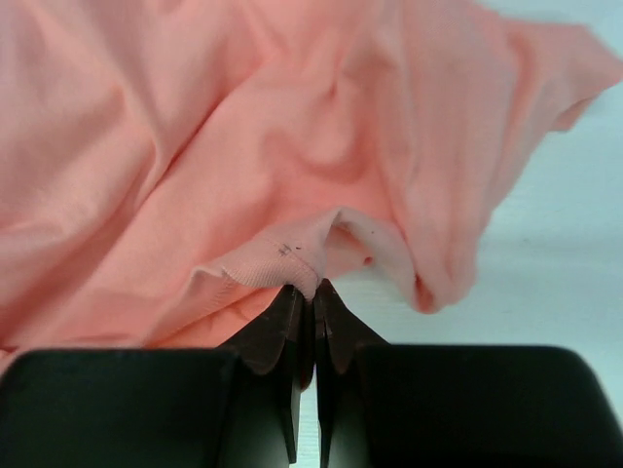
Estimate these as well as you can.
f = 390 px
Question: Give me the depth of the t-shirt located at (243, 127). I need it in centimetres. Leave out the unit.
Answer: 16.9

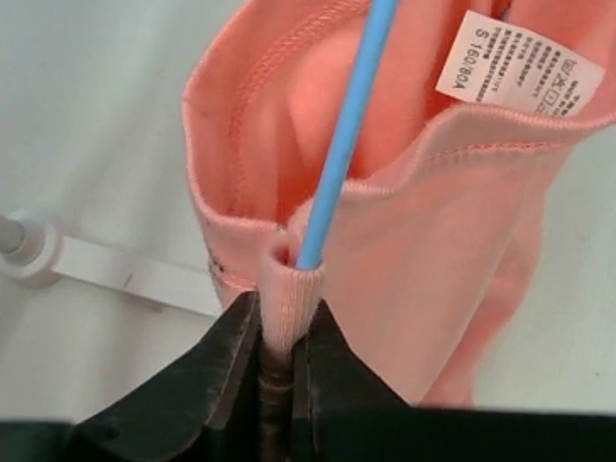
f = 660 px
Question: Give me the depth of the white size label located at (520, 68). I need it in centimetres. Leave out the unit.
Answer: 19.0

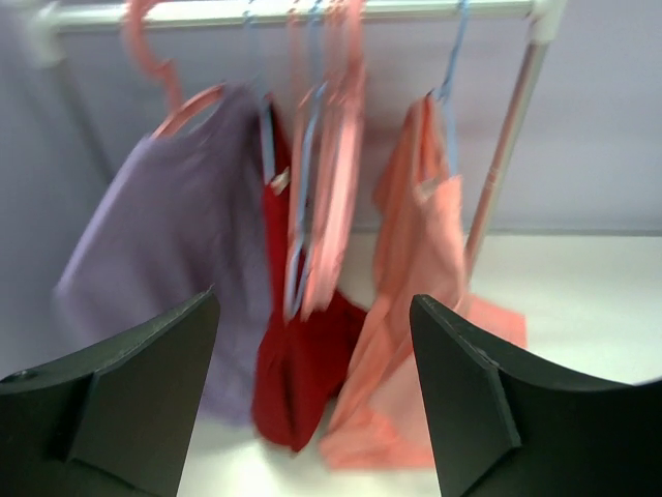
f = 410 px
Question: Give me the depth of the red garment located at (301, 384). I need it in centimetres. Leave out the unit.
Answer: 43.5

